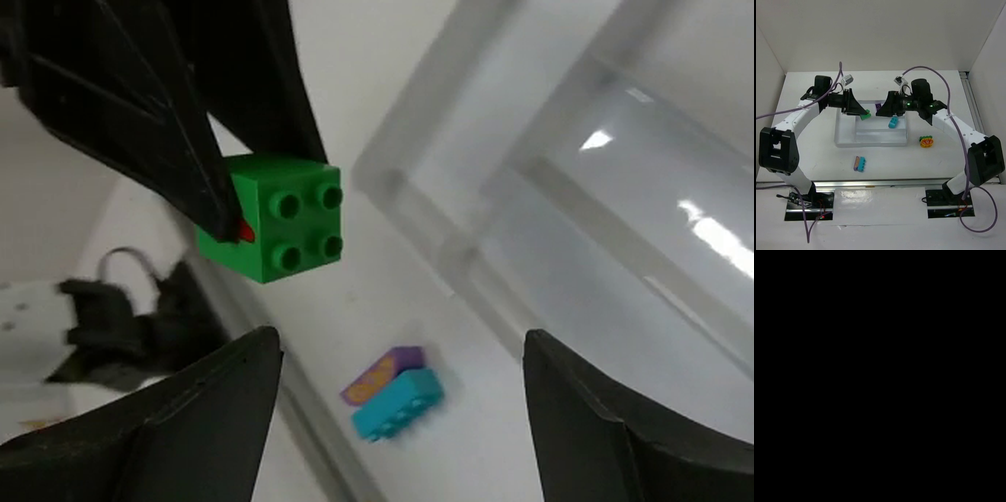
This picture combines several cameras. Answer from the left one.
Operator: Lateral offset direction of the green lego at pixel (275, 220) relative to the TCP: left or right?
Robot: Left, as far as I can tell.
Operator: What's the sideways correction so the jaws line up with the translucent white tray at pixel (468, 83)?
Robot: I'd say 1.5 in to the right.
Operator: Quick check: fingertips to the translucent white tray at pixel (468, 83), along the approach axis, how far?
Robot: 11.4 in ahead.
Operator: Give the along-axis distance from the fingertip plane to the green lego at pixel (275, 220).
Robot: Something like 1.4 in.
